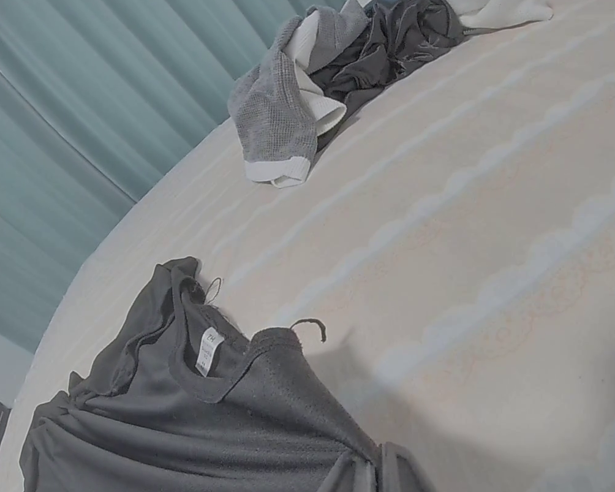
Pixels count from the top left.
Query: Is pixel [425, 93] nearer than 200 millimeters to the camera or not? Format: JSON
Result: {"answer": false}
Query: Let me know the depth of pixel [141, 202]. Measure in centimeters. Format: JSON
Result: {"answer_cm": 123.3}
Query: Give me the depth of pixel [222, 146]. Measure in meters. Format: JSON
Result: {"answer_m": 0.760}
